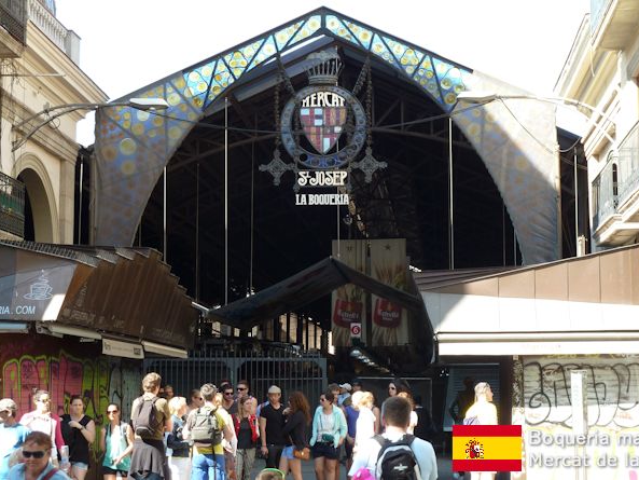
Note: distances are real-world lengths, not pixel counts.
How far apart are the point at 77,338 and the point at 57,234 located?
8.37 meters

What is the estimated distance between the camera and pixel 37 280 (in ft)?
58.6

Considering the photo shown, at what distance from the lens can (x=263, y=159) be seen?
40295 millimetres

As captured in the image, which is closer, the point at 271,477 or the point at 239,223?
the point at 271,477

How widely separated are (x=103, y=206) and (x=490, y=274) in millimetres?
11576

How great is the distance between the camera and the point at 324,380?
27.5 meters

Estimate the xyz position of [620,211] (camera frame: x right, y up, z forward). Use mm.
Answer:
(4311, 402, 18259)

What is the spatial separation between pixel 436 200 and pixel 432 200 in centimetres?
17

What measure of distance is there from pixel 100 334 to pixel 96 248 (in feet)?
4.74

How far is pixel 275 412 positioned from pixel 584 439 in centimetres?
641

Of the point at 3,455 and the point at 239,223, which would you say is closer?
the point at 3,455

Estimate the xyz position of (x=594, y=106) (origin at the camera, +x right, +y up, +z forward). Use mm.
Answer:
(5420, 2636, 25128)

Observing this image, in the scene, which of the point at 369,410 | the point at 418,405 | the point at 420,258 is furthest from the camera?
the point at 420,258

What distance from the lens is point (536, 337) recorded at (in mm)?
18673

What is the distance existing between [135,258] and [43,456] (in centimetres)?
1370

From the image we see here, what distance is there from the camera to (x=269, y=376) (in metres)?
29.1

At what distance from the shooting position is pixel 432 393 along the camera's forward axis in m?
34.2

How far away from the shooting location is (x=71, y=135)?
1158 inches

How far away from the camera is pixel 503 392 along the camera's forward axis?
68.0 ft

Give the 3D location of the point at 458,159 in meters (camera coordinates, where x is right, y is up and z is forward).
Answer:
(4.10, 2.38, 37.64)

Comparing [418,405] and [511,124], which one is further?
[511,124]

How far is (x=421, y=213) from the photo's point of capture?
45559 millimetres

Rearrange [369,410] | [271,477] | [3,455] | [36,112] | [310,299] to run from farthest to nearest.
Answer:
[310,299] → [36,112] → [369,410] → [3,455] → [271,477]
